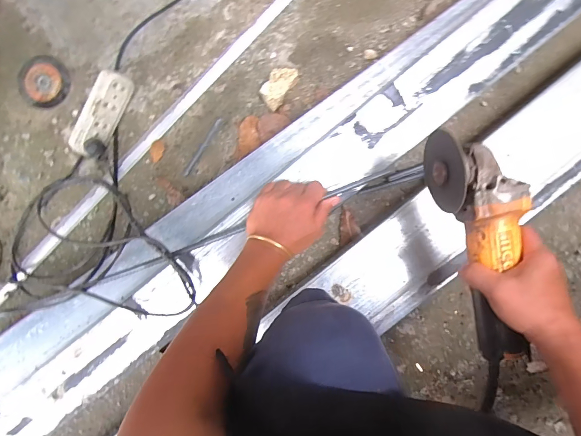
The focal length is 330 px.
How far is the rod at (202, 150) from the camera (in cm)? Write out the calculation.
Opposite edges: (222, 118), (184, 176)
Physical size ≈ 13.4 cm
Size in pixels = √((222 − 184)² + (176 − 118)²) = 69 px
Depth = focal length × physical size ÷ size in pixels = 330 × 13.4 ÷ 69 = 64.1 cm
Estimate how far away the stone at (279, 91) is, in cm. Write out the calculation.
Opposite edges: (294, 67), (268, 109)
Physical size ≈ 9.1 cm
Size in pixels = √((294 − 268)² + (109 − 67)²) = 49 px
Depth = focal length × physical size ÷ size in pixels = 330 × 9.1 ÷ 49 = 61.3 cm
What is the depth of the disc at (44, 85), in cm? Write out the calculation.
Opposite edges: (44, 55), (44, 108)
Physical size ≈ 10.5 cm
Size in pixels = 108 − 55 = 53 px
Depth = focal length × physical size ÷ size in pixels = 330 × 10.5 ÷ 53 = 65.4 cm
